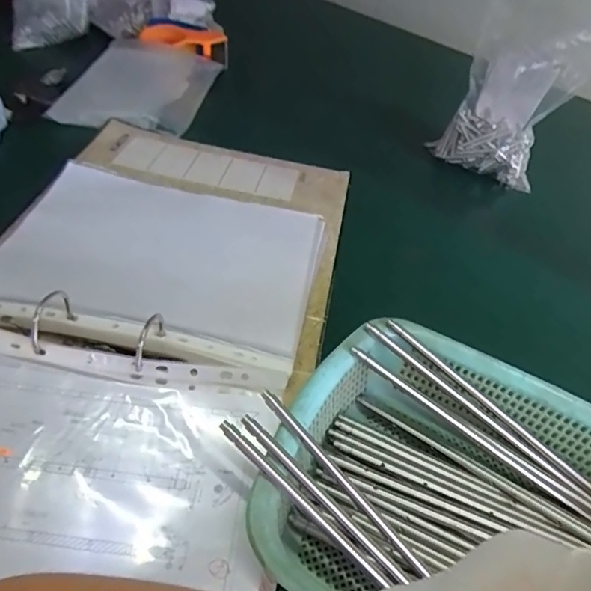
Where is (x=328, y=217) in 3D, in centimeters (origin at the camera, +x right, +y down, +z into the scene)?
(3.9, -9.5, 59.0)

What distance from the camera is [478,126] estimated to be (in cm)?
68.5

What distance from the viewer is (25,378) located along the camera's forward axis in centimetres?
35.8

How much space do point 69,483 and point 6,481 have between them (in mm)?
37

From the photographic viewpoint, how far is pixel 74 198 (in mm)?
519

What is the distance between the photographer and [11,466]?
0.31 m

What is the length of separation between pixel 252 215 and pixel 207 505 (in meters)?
0.33

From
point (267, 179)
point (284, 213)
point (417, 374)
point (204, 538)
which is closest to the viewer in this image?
point (204, 538)

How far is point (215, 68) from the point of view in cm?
77.6

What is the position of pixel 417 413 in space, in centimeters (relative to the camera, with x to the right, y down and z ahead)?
(10.6, 10.3, 42.5)

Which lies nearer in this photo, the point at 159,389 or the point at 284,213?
the point at 159,389

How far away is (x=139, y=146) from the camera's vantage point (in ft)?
2.05

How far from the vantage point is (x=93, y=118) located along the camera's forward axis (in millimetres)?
646

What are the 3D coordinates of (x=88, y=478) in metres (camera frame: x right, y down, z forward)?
(-0.137, 0.121, 0.321)

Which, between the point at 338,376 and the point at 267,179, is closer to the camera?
the point at 338,376

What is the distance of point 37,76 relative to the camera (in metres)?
0.67

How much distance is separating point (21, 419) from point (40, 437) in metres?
0.02

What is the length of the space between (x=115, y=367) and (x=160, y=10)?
2.369ft

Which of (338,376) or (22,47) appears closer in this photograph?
(338,376)

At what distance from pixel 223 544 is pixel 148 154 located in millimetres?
478

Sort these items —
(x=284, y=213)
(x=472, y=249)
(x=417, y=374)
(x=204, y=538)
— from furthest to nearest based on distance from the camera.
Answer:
(x=472, y=249) → (x=284, y=213) → (x=417, y=374) → (x=204, y=538)

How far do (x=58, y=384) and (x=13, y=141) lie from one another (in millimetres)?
387

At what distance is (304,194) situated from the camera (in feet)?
2.04
